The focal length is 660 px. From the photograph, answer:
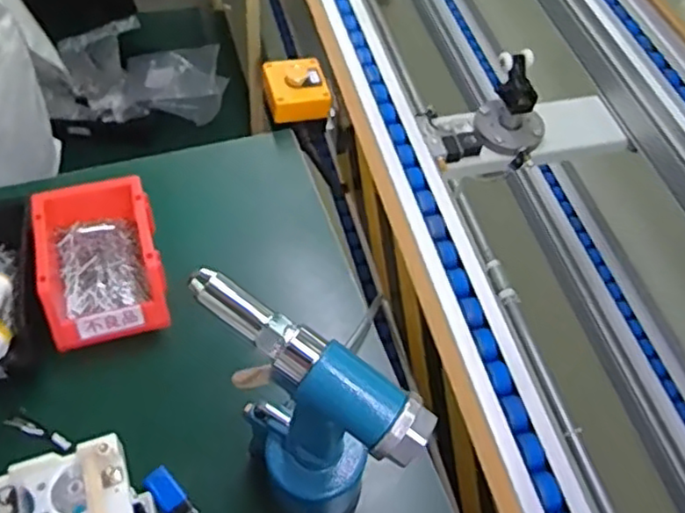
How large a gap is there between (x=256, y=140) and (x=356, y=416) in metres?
0.553

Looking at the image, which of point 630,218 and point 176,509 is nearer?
point 176,509

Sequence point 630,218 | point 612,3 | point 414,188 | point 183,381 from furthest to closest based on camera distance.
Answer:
point 630,218, point 612,3, point 414,188, point 183,381

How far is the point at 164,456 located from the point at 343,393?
1.022 feet

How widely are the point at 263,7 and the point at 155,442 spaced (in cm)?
108.0

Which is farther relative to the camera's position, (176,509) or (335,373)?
(176,509)

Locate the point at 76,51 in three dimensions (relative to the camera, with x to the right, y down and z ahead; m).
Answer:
(-0.674, -0.520, 1.670)

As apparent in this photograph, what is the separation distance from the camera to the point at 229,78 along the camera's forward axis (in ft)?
6.140

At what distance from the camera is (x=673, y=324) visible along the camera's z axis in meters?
1.269

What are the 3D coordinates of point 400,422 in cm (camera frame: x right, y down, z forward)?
(3.2, 9.3, 37.0)

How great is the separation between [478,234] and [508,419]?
83.8cm

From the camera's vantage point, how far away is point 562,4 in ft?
4.458

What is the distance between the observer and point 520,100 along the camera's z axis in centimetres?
99.2

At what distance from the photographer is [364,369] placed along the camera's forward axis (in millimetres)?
384

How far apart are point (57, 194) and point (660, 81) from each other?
914mm

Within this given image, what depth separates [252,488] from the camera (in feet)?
1.965

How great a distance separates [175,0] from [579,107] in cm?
185.2

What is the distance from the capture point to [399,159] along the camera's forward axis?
84.9 cm

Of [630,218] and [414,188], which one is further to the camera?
[630,218]

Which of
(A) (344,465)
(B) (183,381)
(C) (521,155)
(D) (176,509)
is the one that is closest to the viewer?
(A) (344,465)

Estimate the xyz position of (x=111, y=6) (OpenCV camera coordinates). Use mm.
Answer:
(-797, -864, 2274)

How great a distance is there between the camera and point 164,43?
2056mm

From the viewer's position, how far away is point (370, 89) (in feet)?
3.021
